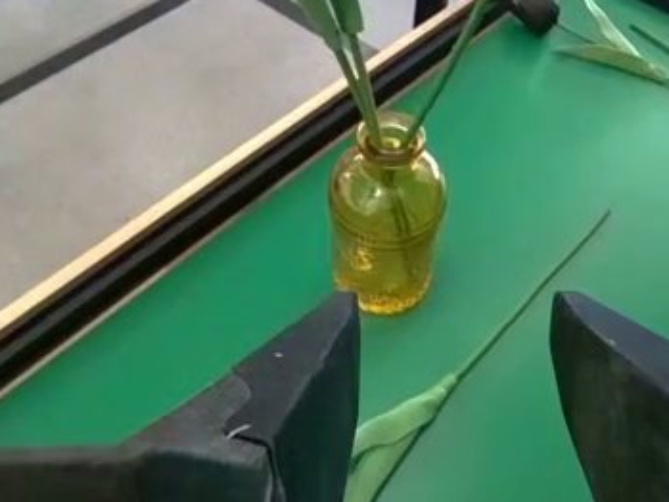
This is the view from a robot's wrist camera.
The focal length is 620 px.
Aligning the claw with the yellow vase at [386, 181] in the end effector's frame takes 1.7 cm left and 3.5 cm down.
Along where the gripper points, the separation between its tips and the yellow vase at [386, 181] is 20.2 cm.
